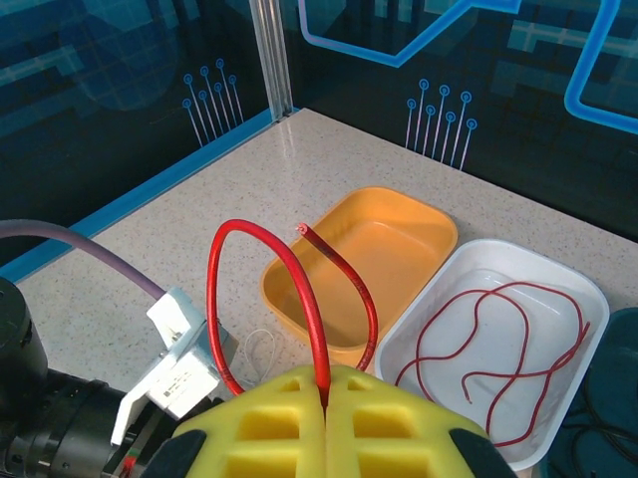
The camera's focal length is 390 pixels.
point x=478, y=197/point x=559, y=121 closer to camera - Point x=559, y=121.
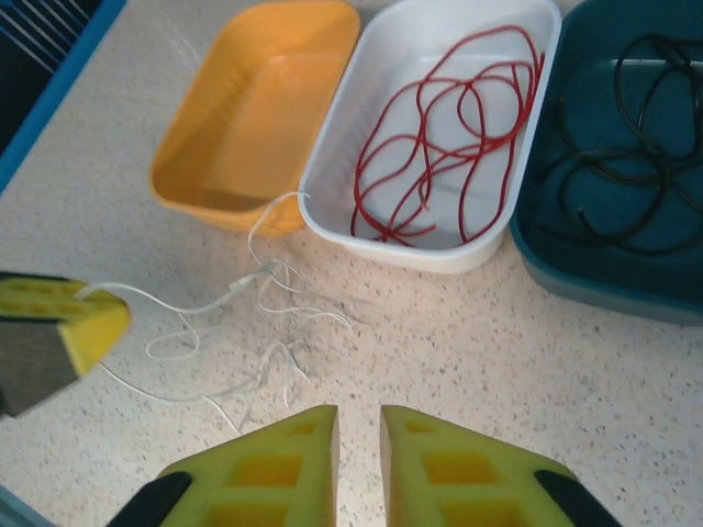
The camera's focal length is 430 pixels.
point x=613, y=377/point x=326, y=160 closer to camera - Point x=613, y=377.
